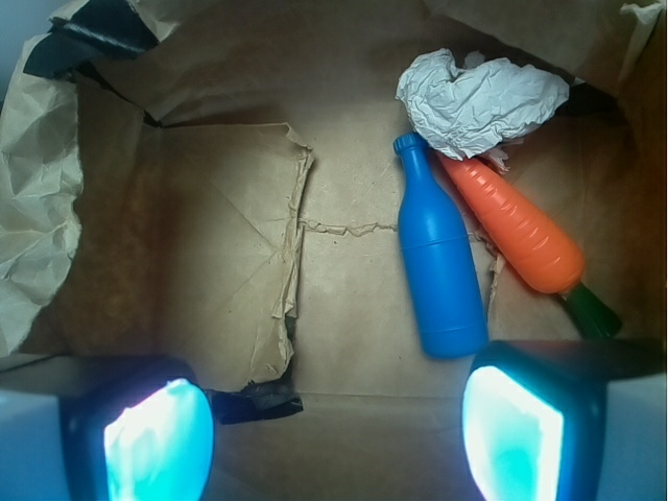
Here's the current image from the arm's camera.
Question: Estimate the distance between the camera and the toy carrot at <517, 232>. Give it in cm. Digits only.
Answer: 15.8

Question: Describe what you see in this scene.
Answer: The camera looks down into a brown paper-covered container with folds and torn edges. On the right side lie a blue bottle, an orange carrot with a green end, and a crumpled white piece of material. Two gripper fingers with bright bluish glare show at the bottom of the view.

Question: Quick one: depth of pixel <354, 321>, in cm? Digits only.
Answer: 18.8

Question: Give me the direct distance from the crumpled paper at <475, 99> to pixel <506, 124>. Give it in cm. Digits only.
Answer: 1.8

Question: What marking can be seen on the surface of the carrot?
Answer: The carrot has short curved ridges along its surface.

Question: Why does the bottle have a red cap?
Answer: It doesn't; the cap is blue.

